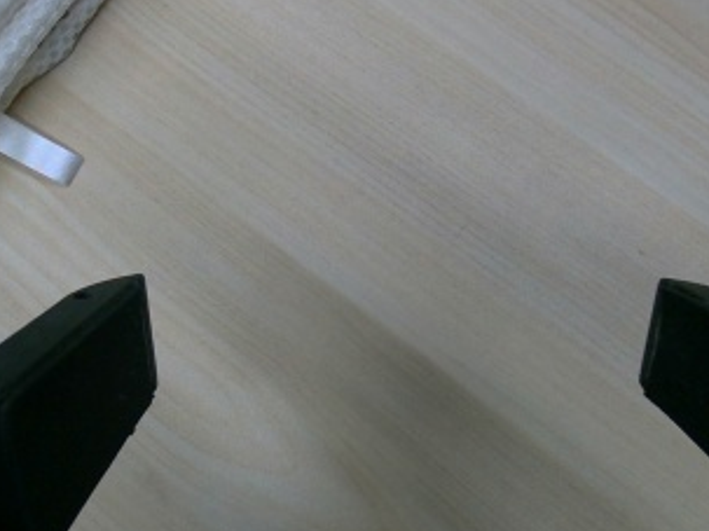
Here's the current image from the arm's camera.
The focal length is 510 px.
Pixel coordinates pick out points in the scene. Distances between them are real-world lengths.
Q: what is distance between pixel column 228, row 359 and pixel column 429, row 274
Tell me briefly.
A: 6.4 cm or so.
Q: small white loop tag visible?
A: yes
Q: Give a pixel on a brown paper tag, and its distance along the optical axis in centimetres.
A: I can't tell, because I don't see any brown paper tag.
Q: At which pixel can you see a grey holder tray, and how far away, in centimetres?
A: This photo doesn't show any grey holder tray.
